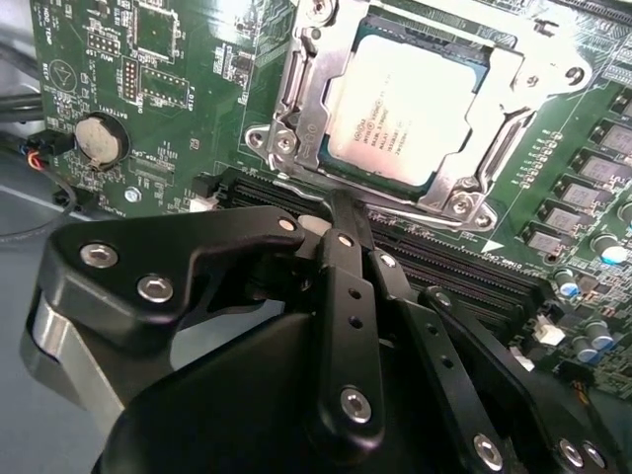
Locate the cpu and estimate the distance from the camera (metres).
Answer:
(406,109), 0.131 metres

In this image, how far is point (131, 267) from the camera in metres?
0.074

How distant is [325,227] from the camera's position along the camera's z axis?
0.440 ft

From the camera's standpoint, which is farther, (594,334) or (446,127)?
(594,334)

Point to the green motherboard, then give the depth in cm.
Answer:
[167, 99], 15.6 cm

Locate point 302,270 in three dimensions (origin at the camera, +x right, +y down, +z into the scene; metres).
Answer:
(-0.003, 0.011, 0.115)

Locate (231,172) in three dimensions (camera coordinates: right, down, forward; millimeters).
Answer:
(-34, -25, 162)

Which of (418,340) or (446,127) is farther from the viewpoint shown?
(446,127)

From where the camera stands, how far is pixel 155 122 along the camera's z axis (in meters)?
0.162

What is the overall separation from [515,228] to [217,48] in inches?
5.19

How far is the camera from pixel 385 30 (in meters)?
0.121

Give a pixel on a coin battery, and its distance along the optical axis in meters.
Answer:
(104, 140), 0.164 meters

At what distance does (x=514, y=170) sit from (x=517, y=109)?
0.077 feet

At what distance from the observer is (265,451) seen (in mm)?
59

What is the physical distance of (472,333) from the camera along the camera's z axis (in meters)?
0.110

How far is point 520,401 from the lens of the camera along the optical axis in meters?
0.092

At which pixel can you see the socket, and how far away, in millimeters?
[297,93], 137 millimeters

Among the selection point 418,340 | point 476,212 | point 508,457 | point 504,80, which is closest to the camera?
point 508,457

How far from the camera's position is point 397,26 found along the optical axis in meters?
0.121

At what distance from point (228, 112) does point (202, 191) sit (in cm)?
3.3

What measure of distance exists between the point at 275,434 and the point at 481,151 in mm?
114
